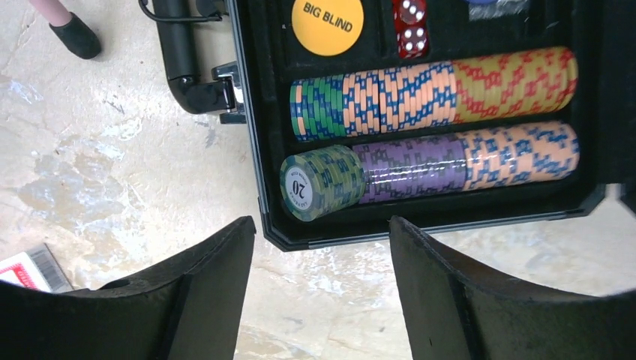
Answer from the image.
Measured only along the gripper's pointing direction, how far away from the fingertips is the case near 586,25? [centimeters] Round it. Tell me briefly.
Something like 11 cm.
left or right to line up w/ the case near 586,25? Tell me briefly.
The case near 586,25? right.
